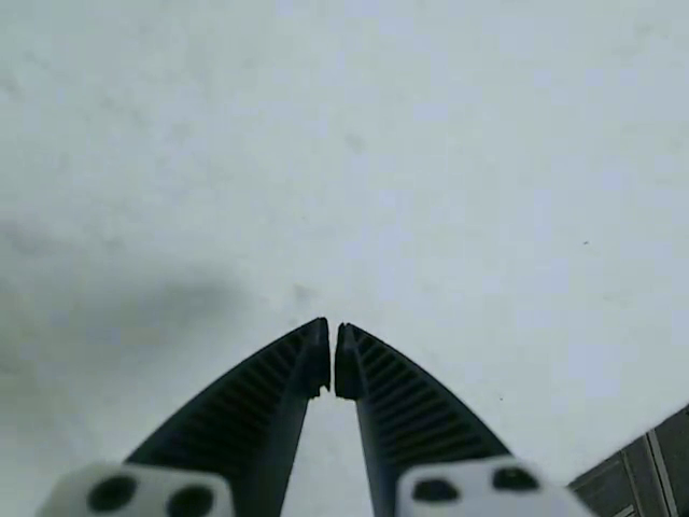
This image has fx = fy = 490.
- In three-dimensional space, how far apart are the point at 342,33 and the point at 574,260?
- 13.4 centimeters
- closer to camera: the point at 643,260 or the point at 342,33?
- It looks like the point at 342,33 is nearer.
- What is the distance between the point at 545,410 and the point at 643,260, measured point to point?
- Somewhere around 8.1 centimeters.
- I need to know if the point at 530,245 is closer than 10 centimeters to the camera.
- No.
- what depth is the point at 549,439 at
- Roughly 22.8 centimeters from the viewpoint.
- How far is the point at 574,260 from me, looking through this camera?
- Estimated at 21.1 centimeters.
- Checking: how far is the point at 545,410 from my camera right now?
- Roughly 22.4 centimeters from the viewpoint.
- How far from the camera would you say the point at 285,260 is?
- I'd estimate 17.0 centimeters.
